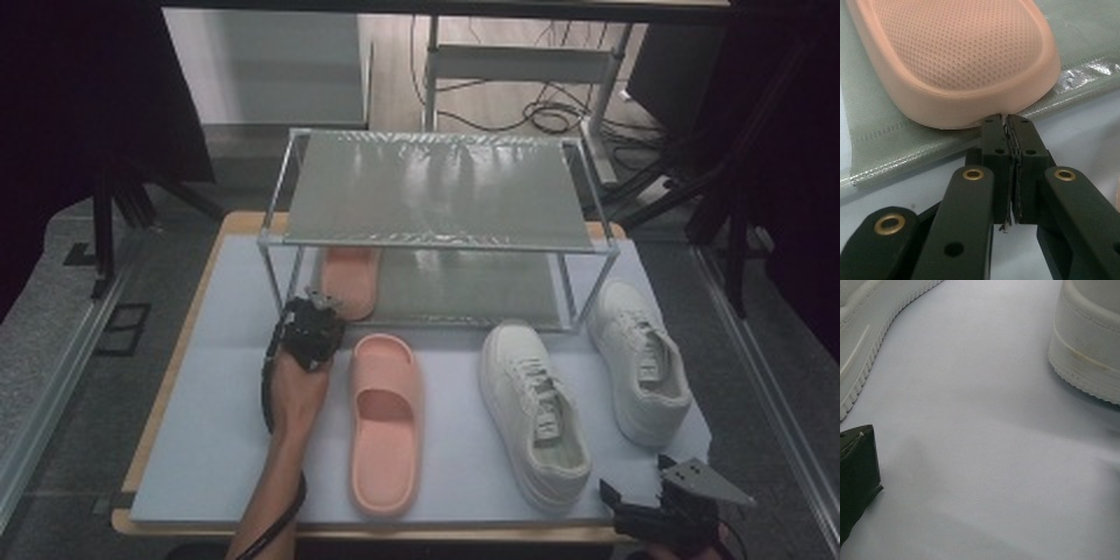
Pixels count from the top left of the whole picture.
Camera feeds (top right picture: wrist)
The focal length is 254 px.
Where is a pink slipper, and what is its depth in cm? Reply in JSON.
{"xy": [957, 53], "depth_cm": 11.0}
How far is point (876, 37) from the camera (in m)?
0.12
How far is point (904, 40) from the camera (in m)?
0.11
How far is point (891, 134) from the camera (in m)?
0.13
